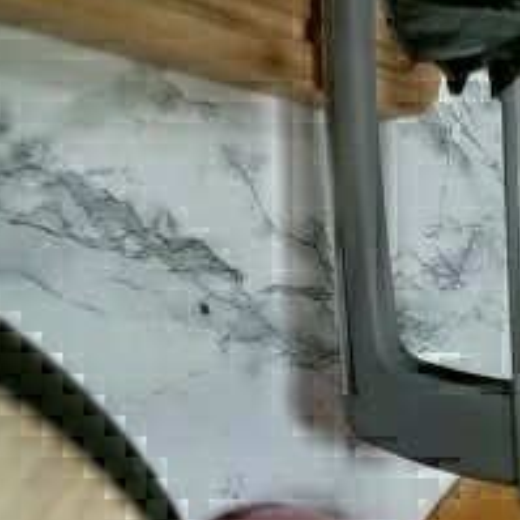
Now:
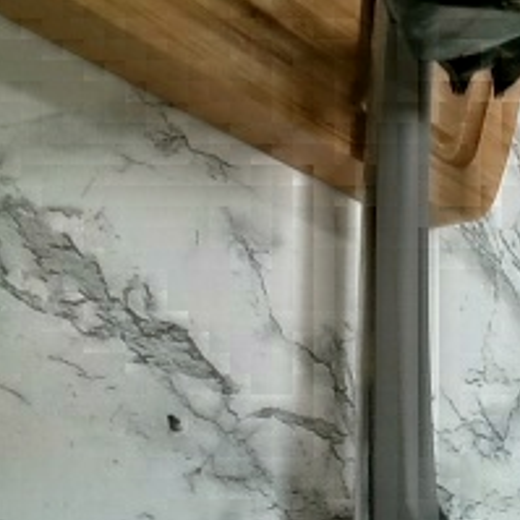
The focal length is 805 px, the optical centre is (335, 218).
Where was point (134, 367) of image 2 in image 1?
[170, 275]
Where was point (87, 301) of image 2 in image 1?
[128, 235]
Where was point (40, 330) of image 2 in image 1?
[99, 262]
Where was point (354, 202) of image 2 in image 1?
[321, 114]
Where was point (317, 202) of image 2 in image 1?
[292, 121]
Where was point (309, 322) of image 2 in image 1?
[295, 215]
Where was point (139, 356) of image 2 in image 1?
[172, 267]
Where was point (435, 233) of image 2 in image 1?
[389, 123]
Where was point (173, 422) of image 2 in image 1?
[204, 308]
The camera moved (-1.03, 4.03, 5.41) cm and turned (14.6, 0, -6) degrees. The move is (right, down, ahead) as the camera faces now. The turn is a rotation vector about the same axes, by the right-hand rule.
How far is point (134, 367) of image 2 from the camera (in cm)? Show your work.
Match in image 1: (170, 275)
Lens distortion: small
With the camera's turn undone = (170, 275) rotated by (-14.6, 0, 6) degrees = (145, 470)
Parallax in y = 470 - 367 = 103 px
Pixels from centre = 470 - 218 = 252 px
Depth = (focal length * move down - pixels from centre * move ahead) / parallax = (805 * 4.03 - 252 * 5.41) / 103 = (3244.15 - 1363.32) / 103 = 1880.83 / 103 = 18.3 cm
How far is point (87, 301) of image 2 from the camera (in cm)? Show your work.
Match in image 1: (128, 235)
Lens distortion: small
With the camera's turn undone = (128, 235) rotated by (-14.6, 0, 6) degrees = (109, 422)
Parallax in y = 422 - 301 = 121 px
Pixels from centre = 422 - 218 = 204 px
Depth = (focal length * move down - pixels from centre * move ahead) / parallax = (805 * 4.03 - 204 * 5.41) / 121 = (3244.15 - 1103.64) / 121 = 2140.51 / 121 = 17.7 cm
